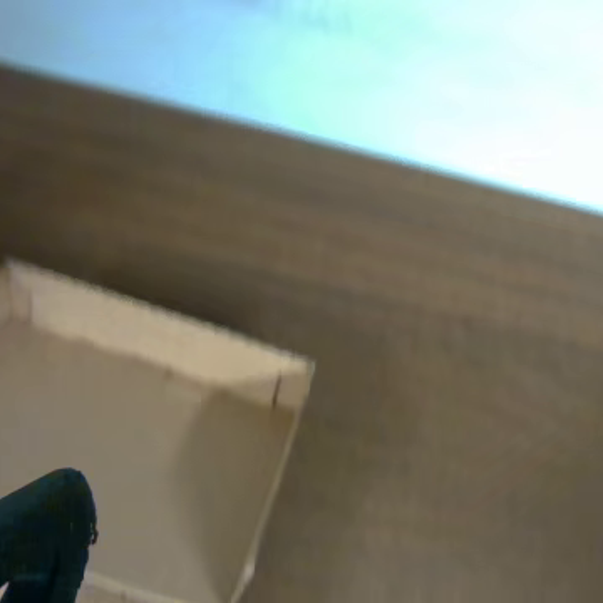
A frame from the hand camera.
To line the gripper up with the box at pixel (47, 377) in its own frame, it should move 0.218 m to the left and 0.139 m down.
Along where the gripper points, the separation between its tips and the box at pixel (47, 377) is 0.241 m.
